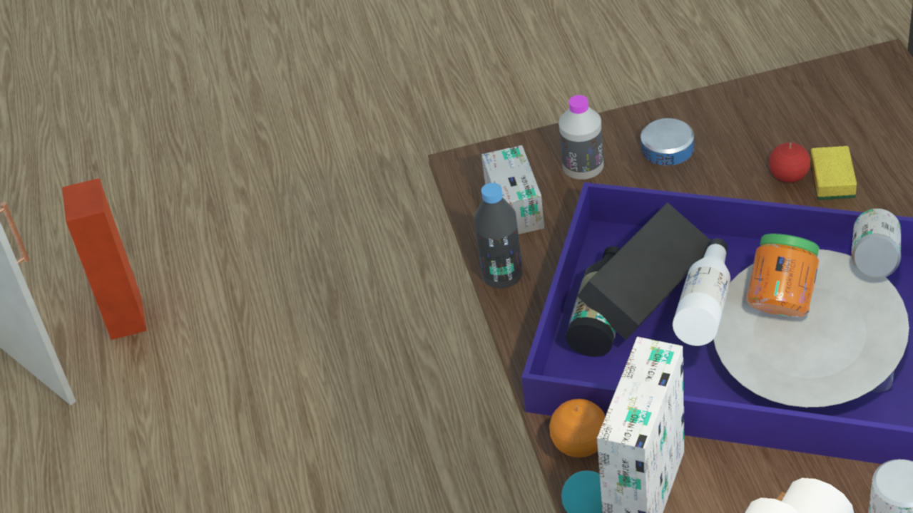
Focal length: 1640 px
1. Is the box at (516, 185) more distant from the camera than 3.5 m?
no
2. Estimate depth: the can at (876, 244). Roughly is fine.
roughly 2.3 m
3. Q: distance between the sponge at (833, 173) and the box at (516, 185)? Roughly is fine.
roughly 0.5 m
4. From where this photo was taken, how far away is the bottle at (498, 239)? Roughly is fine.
roughly 2.4 m
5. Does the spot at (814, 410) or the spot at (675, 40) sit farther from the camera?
the spot at (675, 40)
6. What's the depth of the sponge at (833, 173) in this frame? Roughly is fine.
roughly 2.5 m
